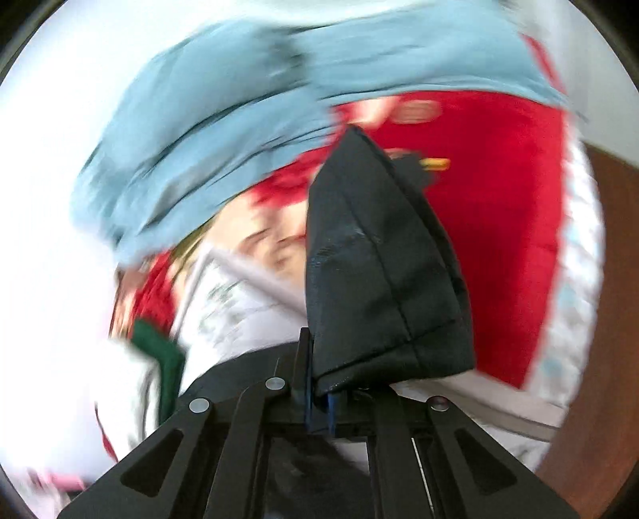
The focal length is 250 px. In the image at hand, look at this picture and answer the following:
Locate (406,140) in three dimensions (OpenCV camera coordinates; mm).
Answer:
(136, -203, 326)

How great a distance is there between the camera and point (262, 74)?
393mm

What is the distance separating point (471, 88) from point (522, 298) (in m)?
0.38

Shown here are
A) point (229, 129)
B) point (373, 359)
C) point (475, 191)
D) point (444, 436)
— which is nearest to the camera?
point (444, 436)

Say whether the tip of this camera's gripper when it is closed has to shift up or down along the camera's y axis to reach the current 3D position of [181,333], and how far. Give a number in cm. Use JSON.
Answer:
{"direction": "down", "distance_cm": 8.8}

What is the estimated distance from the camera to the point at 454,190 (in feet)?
0.87

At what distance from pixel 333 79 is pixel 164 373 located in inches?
26.37

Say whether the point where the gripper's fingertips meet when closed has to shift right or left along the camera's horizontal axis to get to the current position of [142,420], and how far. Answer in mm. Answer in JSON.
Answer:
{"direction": "left", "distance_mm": 336}

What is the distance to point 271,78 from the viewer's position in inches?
15.74

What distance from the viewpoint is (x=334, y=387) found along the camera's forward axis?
75 mm

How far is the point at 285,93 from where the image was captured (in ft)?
1.30

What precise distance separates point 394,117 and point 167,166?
550 mm

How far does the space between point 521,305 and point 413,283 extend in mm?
210

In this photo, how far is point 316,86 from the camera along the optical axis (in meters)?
0.40

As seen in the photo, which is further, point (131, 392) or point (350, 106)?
point (350, 106)

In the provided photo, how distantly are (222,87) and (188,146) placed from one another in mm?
164

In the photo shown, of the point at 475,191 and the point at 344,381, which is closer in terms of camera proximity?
the point at 344,381

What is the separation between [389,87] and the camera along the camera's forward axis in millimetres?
397

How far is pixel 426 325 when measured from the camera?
7.2 cm

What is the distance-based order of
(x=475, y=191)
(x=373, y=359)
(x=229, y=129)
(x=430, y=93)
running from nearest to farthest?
(x=373, y=359) → (x=475, y=191) → (x=430, y=93) → (x=229, y=129)

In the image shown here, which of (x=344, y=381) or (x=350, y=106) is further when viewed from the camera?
(x=350, y=106)

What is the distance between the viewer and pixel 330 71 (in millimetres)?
399

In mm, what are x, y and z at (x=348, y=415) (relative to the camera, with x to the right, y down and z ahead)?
(9, 45, 66)

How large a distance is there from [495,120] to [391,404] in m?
0.41

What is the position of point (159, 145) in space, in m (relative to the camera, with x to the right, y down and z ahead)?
(-0.439, -0.345, 0.502)

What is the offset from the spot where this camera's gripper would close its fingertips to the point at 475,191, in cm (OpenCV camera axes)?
(19.2, -13.5, 12.0)

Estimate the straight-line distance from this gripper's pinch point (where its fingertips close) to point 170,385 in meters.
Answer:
0.41
